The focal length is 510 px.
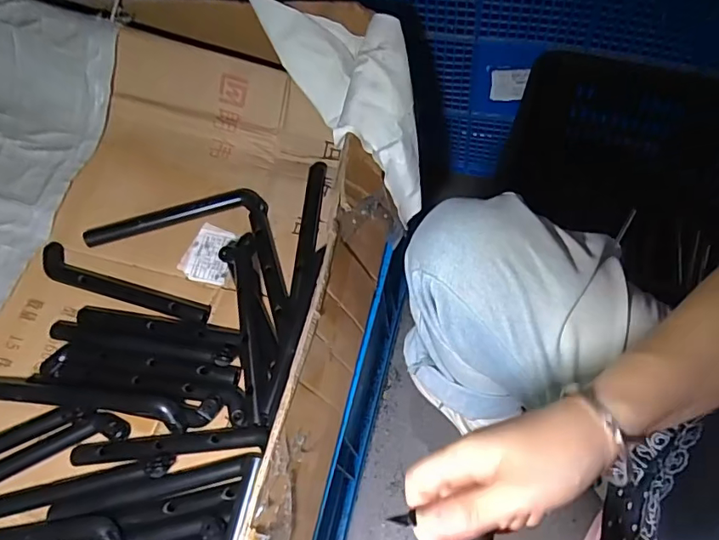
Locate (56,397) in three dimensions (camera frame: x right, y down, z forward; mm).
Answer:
(-347, 148, 614)

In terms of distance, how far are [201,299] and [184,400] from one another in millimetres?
145

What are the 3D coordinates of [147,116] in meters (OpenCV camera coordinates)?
(-0.309, -0.224, 0.799)

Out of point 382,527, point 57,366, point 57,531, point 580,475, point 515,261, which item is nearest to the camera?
point 580,475

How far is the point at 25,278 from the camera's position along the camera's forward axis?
0.712 m

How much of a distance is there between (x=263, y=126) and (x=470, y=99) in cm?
36.0

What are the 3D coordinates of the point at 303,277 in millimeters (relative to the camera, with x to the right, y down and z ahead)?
(-71, 11, 673)

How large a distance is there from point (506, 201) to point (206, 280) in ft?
1.453

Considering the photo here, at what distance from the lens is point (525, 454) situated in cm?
27.1

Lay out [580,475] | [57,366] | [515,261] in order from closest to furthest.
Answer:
[580,475], [515,261], [57,366]

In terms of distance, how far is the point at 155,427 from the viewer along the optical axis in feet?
2.036

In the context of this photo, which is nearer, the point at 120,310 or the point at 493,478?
the point at 493,478

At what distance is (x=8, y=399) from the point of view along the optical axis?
2.059ft

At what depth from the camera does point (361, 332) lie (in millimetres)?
654

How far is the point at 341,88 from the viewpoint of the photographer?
76.5 cm

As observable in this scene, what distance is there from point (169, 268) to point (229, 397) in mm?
217

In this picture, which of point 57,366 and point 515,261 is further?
point 57,366

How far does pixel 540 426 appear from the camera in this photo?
281mm

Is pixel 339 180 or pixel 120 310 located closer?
pixel 339 180

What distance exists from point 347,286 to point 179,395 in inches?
9.40

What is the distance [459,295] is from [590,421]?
186mm

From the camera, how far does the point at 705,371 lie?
29.4 cm

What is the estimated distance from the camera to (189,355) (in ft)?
2.117
